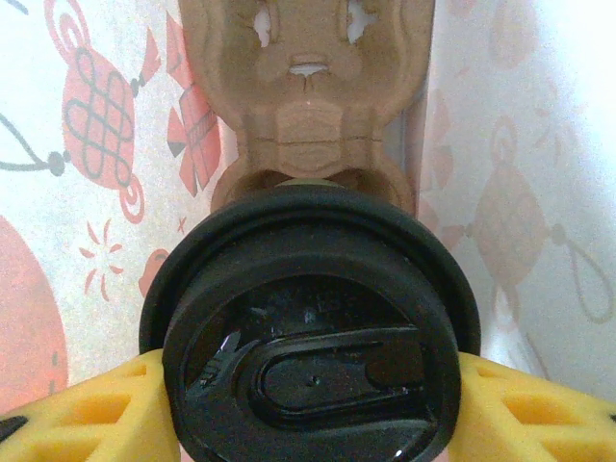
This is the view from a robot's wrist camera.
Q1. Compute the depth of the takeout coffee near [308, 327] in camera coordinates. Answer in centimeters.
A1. Approx. 7.8 cm.

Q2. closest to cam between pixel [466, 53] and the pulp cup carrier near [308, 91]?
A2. Pixel [466, 53].

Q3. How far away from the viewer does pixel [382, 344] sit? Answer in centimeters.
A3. Approx. 7.7 cm.

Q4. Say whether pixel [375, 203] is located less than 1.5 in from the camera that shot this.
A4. Nope.

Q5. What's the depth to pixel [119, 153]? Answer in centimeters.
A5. Approx. 11.6 cm.

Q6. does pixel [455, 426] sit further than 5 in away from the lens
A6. Nope.

